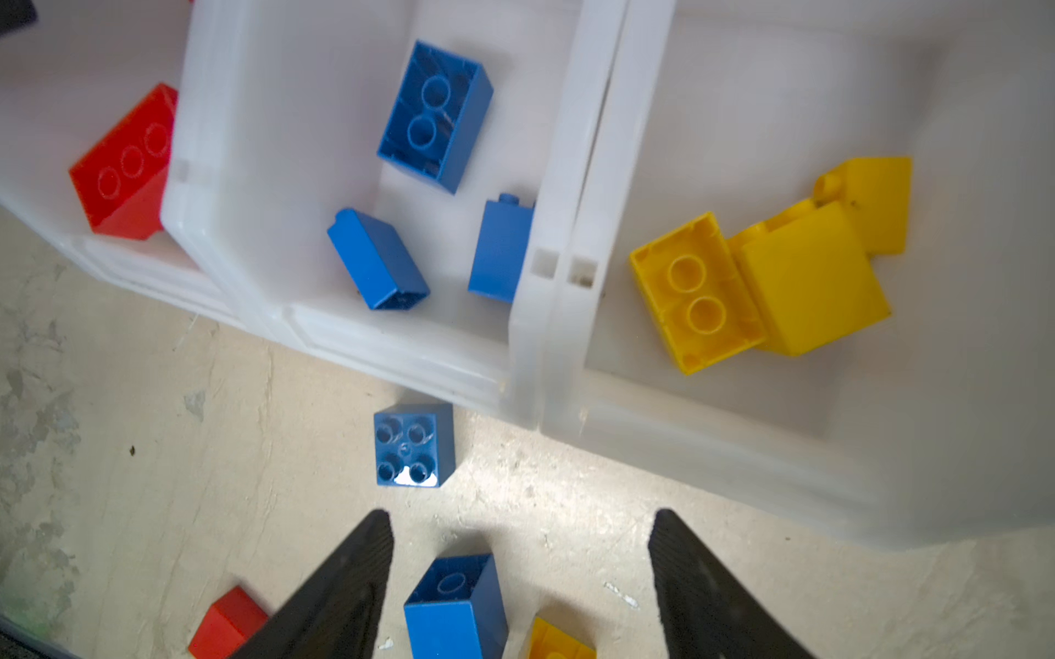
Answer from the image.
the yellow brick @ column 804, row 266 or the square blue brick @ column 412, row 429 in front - The yellow brick
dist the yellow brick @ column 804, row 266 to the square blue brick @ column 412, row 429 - 16 cm
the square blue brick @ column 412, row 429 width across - 4 cm
